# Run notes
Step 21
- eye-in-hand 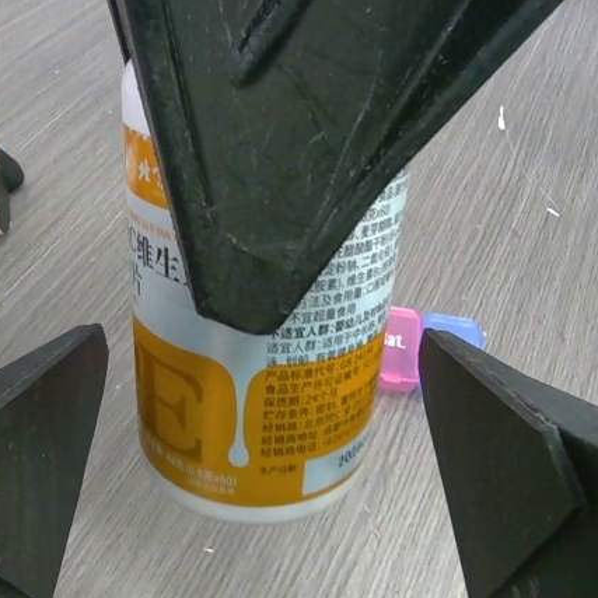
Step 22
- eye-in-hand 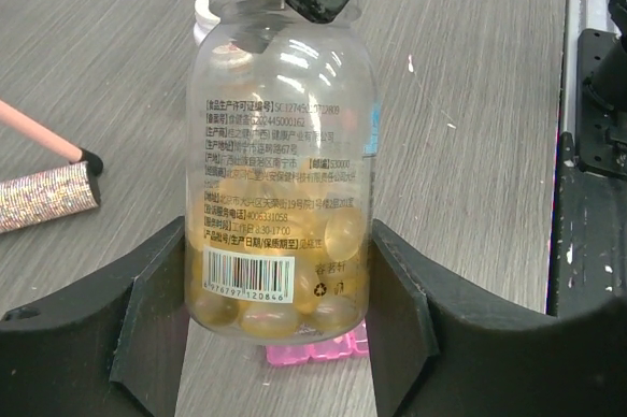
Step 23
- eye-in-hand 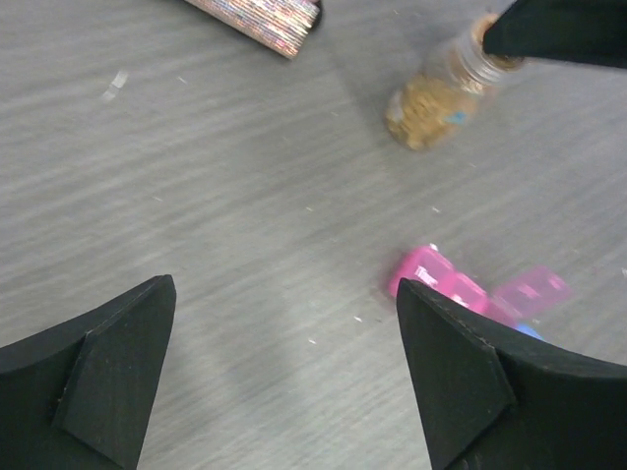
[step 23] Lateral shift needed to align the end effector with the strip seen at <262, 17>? Around 1.6 cm to the left.
